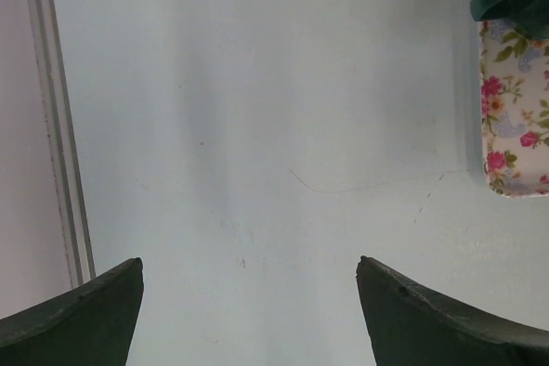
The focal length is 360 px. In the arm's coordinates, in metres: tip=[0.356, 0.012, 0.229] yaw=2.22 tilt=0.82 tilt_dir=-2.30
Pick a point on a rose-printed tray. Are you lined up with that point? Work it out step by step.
Rose-printed tray: pixel (515, 68)
Going straight down, the gripper lands at: (295, 224)
Gap right in the picture ≈ 0.188 m
Gap up in the picture ≈ 0.137 m
Picture right, in the arm's axes = (cos(yaw), sin(yaw)) = (cos(2.22), sin(2.22)) = (-0.605, 0.797)
Picture up, in the arm's axes = (-sin(yaw), cos(yaw)) = (-0.797, -0.605)
Move = gap right × picture right + gap up × picture up = 0.188 × (-0.605, 0.797) + 0.137 × (-0.797, -0.605) = (-0.223, 0.067) m
New position = tip + move = (0.356, 0.012) + (-0.223, 0.067) = (0.133, 0.079) m
Length of the move = √((-0.223)² + 0.067²) = 0.233 m
Lined up (within 0.02 m)? 0.233 ≥ 0.02, so no
